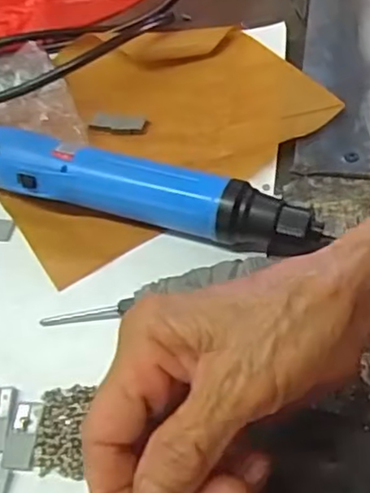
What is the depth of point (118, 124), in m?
0.408
